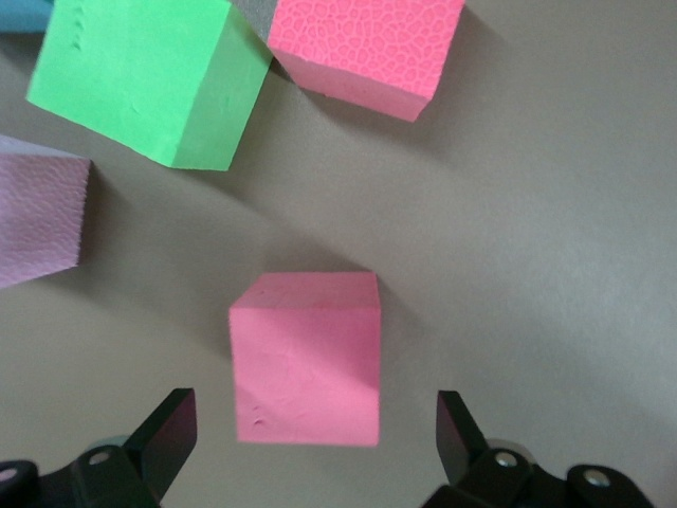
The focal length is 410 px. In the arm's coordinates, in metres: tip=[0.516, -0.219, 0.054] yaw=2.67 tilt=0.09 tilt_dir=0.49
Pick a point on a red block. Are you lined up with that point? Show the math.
Red block: pixel (307, 358)
Going straight down, the gripper lands at: (316, 412)
Error right in the picture ~ -0.003 m
Error up in the picture ~ 0.023 m
Picture right, in the arm's axes = (cos(yaw), sin(yaw)) = (cos(2.67), sin(2.67)) = (-0.891, 0.454)
Picture up, in the arm's axes = (-sin(yaw), cos(yaw)) = (-0.454, -0.891)
Move = error right * picture right + error up * picture up = -0.003 * (-0.891, 0.454) + 0.023 * (-0.454, -0.891) = (-0.008, -0.022) m
New position = tip + move = (0.516, -0.219) + (-0.008, -0.022) = (0.508, -0.241) m
Distance to move = sqrt((-0.008)**2 + (-0.022)**2) = 0.023 m
Lined up (within 0.02 m)? 0.023 >= 0.02, so no
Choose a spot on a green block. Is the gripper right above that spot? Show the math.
Green block: pixel (139, 79)
Going straight down, the gripper lands at: (316, 412)
Error right in the picture ~ -0.059 m
Error up in the picture ~ 0.129 m
Picture right, in the arm's axes = (cos(yaw), sin(yaw)) = (cos(2.67), sin(2.67)) = (-0.891, 0.454)
Picture up, in the arm's axes = (-sin(yaw), cos(yaw)) = (-0.454, -0.891)
Move = error right * picture right + error up * picture up = -0.059 * (-0.891, 0.454) + 0.129 * (-0.454, -0.891) = (-0.006, -0.142) m
New position = tip + move = (0.516, -0.219) + (-0.006, -0.142) = (0.510, -0.361) m
Distance to move = sqrt((-0.006)**2 + (-0.142)**2) = 0.142 m
Lined up (within 0.02 m)? 0.142 >= 0.02, so no
